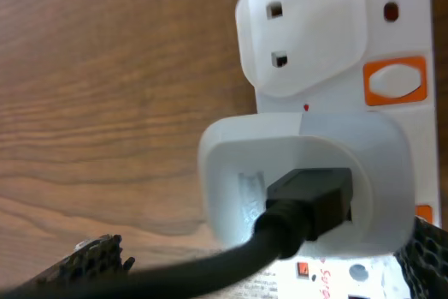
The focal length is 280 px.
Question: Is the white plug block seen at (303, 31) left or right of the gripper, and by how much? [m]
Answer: right 0.021

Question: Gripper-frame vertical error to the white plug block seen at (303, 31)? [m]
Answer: up 0.068

